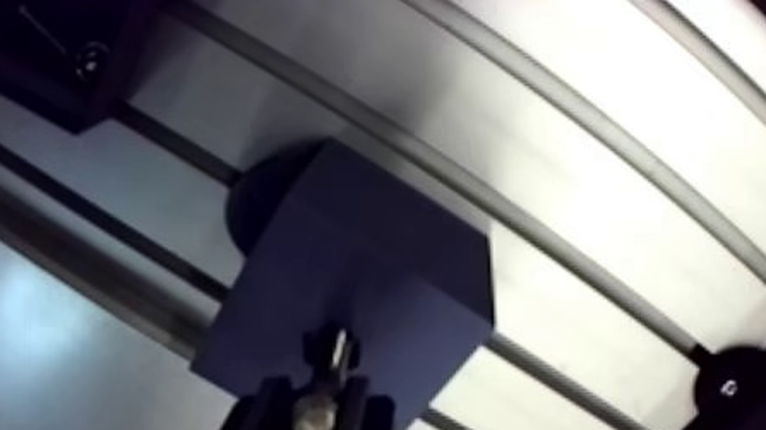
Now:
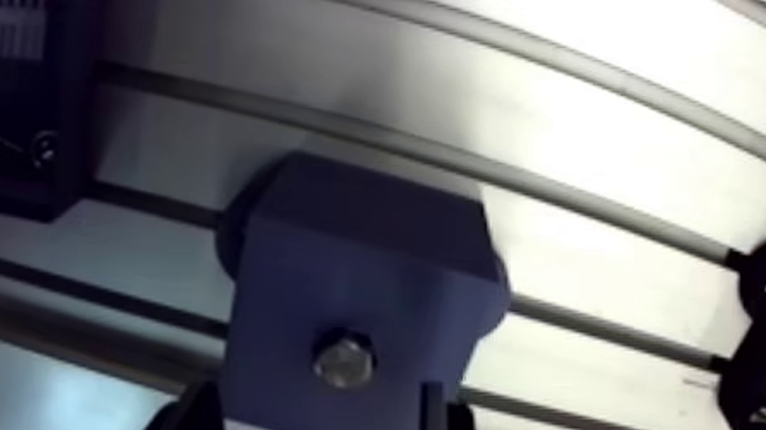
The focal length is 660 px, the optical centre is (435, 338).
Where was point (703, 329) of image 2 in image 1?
[651, 408]
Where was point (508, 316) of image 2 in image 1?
[480, 348]
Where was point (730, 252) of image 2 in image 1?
[697, 347]
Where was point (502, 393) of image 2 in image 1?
[450, 414]
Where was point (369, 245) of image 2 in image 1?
[385, 256]
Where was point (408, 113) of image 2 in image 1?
[446, 134]
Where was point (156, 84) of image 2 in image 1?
[216, 30]
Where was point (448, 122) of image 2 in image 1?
[480, 153]
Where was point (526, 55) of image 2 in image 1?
[572, 115]
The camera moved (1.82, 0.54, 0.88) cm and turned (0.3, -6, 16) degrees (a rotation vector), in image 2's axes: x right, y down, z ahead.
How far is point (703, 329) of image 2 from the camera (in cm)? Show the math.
Match in image 1: (651, 408)
Lens distortion: too large to triangulate
Estimated depth: about 27.7 cm
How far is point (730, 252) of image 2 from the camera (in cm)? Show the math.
Match in image 1: (697, 347)
Lens distortion: too large to triangulate
Estimated depth: about 26.8 cm
